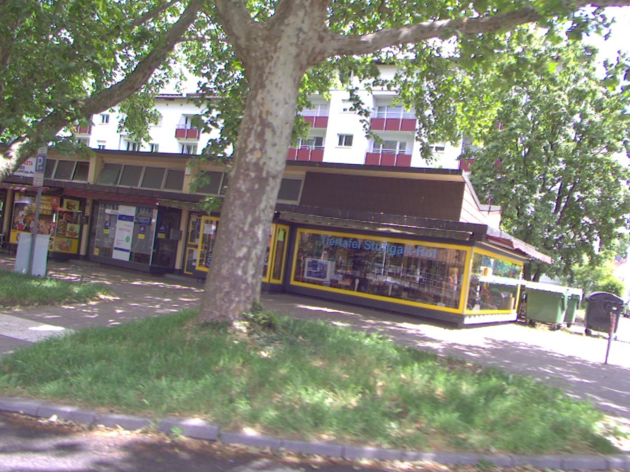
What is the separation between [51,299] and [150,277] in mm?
7663

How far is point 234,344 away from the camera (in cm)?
605

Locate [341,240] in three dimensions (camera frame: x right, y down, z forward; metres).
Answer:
(0.76, 0.12, 15.09)

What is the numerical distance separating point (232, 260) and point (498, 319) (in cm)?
1076

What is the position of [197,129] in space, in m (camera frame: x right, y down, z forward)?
(-1.79, -1.56, 8.31)

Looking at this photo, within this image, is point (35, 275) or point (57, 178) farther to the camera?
point (57, 178)

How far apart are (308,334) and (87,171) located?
15.9m

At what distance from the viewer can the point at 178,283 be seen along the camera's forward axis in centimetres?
1619

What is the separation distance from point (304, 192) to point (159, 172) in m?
5.96

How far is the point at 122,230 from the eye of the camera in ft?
60.3

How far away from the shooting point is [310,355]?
6338 mm

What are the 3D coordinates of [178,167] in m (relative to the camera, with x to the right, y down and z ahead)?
(-4.76, -2.30, 18.91)

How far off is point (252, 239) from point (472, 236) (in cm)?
769

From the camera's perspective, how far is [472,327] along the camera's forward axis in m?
13.9

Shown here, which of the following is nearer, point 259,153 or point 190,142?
point 259,153

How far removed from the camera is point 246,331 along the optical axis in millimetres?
6685

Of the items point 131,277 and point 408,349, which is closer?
point 408,349

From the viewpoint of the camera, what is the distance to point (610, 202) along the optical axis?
21.7 m

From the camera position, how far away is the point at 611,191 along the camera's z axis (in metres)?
21.8

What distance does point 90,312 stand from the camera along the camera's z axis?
9403mm

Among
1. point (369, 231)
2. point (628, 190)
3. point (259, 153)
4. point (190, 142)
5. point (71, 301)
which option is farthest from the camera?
point (190, 142)

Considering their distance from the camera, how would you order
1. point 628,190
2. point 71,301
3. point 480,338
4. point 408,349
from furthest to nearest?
point 628,190, point 480,338, point 71,301, point 408,349

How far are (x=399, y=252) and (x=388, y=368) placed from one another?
7644mm
